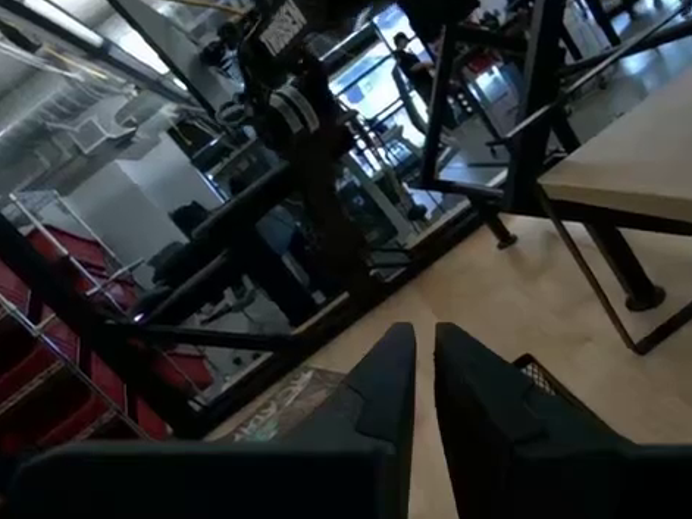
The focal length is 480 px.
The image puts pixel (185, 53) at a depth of 1193 millimeters.
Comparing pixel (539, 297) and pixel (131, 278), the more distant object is pixel (131, 278).
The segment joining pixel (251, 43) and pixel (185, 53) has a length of 872 millimeters.
